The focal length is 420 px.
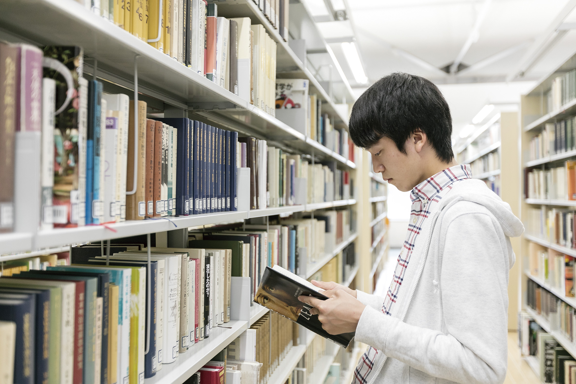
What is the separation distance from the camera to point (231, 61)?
1395mm

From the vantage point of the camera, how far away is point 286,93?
2285mm

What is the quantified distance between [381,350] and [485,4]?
3.75 meters

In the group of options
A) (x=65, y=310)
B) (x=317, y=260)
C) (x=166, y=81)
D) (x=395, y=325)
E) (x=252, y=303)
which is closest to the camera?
(x=65, y=310)

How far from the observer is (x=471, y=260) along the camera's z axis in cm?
91

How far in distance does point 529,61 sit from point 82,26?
392 cm

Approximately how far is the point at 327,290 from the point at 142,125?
0.68 metres

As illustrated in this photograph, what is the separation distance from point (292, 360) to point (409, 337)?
120 centimetres

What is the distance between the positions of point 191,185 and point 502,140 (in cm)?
467

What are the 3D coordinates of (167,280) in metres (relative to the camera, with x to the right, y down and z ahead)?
(-0.30, 0.22, 1.06)

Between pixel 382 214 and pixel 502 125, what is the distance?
2.96 m

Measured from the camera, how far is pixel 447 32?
5.48 meters

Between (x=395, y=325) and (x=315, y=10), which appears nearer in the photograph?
(x=395, y=325)

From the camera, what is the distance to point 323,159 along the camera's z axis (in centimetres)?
358

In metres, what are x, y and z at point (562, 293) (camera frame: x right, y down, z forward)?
(2.14, 0.79, 3.29)

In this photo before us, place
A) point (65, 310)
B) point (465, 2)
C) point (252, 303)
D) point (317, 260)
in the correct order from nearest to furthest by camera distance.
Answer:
point (65, 310), point (252, 303), point (317, 260), point (465, 2)

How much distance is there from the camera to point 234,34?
141 cm

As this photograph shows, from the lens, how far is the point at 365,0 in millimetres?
4762

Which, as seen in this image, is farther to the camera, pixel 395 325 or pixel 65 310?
pixel 395 325

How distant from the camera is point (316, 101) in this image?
2.75 meters

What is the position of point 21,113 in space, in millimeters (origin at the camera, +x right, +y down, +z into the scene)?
(-372, -110, 590)

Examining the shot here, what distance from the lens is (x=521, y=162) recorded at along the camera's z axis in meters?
4.25

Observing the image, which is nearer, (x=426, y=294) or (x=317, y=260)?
(x=426, y=294)
